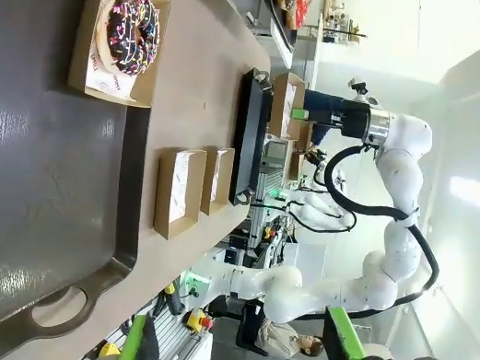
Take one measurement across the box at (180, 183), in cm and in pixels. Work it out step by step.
Real size: about 15.1 cm
Edges: (176, 234), (183, 151)
Apparent size = sqrt((183 - 176)^2 + (234 - 151)^2) = 83 px
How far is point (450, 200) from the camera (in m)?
3.203
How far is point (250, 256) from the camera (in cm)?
312.2
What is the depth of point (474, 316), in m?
2.168
